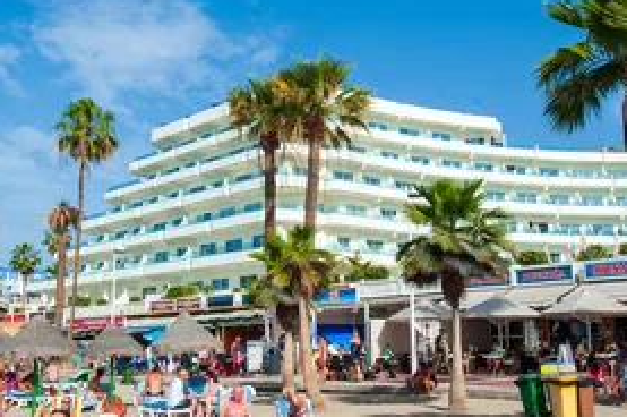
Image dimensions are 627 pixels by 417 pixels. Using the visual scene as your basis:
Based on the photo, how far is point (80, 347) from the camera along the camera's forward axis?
75.6 feet

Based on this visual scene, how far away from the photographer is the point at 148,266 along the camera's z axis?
2704 inches

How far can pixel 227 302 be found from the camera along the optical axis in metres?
50.7

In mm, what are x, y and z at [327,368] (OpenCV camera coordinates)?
(555, 6192, 34046)

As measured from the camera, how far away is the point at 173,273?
66.5 metres

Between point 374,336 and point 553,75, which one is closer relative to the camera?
point 553,75

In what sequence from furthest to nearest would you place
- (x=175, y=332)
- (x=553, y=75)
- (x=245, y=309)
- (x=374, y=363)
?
(x=245, y=309) → (x=374, y=363) → (x=175, y=332) → (x=553, y=75)

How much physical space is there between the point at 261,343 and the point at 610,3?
33448 mm

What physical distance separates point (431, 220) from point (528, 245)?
5073 centimetres

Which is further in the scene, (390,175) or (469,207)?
(390,175)

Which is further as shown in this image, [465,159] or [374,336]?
[465,159]

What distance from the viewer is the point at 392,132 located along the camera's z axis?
69597mm

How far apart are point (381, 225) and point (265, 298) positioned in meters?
42.8

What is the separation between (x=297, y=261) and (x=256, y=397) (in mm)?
8536

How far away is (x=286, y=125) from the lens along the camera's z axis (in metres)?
23.2

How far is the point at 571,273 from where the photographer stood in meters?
30.6

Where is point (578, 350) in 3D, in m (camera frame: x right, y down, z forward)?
(8.63, 4.60, 28.16)

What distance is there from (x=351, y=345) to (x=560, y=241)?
3528cm

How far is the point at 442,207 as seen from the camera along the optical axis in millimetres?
19180

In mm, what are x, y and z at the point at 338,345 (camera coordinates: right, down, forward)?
(1221, 6529, 41785)

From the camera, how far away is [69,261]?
245 ft

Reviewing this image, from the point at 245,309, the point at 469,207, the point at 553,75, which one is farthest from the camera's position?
the point at 245,309

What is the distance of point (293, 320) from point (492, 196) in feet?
167
